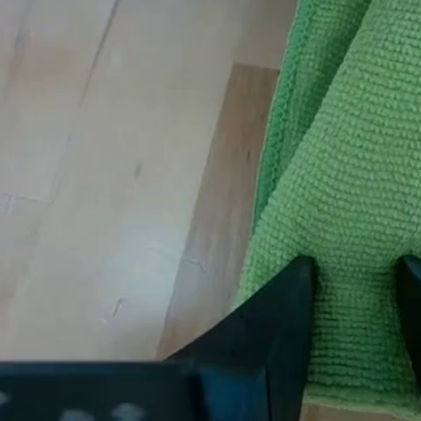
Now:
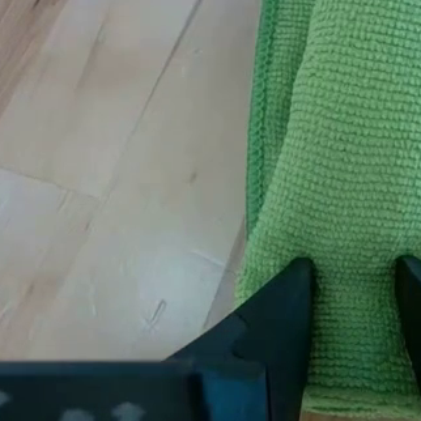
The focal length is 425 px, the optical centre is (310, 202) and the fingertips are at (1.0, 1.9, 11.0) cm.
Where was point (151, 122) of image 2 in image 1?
[88, 118]
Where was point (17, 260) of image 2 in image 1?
out of view
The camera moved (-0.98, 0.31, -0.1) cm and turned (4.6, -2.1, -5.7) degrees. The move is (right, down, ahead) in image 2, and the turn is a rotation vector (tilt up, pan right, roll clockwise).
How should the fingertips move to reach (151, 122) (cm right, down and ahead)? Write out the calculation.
Match in image 1: (88, 118)
Lens distortion: small
Without the rotation = (88, 118) rotated by (-4.6, 2.1, 5.7) degrees = (118, 134)
Shift in x = 118 - 151 = -33 px
Pixels from centre = 118 - 310 = -192 px
Depth = (focal length * move right - pixels from centre * move ahead) / shift = (425 * (-0.98) - (-192) * (-0.1)) / (-33) = (-416.5 - 19.2) / (-33) = -435.7 / (-33) = 13.2 cm
Right of the camera = (x - centre x) * depth / focal length = (151 - 310) * 13.2 / 425 = -4.9 cm
Down from the camera = (y - centre y) * depth / focal length = (122 - 202) * 13.2 / 425 = -2.5 cm
Offset = (right, down, depth) - fingertips = (-4.9, -2.5, 13.2) - (1.0, 1.9, 11.0) = (-5.9, -4.4, 2.2) cm
Would the fingertips close on that exact spot? no
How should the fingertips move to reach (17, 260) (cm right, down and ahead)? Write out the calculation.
Match in image 1: out of view, so can't triangulate
Depth by eye: about 12.2 cm
Right of the camera = (x - centre x) * depth / focal length = (17 - 310) * 12.2 / 425 = -8.4 cm
Down from the camera = (y - centre y) * depth / focal length = (260 - 202) * 12.2 / 425 = 1.7 cm
Offset = (right, down, depth) - fingertips = (-8.4, 1.7, 12.2) - (1.0, 1.9, 11.0) = (-9.4, -0.2, 1.2) cm
Would the fingertips close on that exact spot? no
